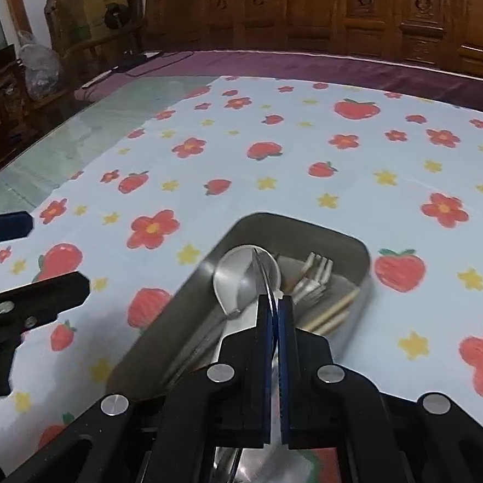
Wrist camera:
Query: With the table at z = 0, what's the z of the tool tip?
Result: Approx. 136 mm
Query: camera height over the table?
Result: Approx. 250 mm
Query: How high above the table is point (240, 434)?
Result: Approx. 172 mm
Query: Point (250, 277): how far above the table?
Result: Approx. 29 mm
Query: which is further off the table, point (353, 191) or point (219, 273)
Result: Point (219, 273)
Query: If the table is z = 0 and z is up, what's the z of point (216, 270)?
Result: Approx. 38 mm
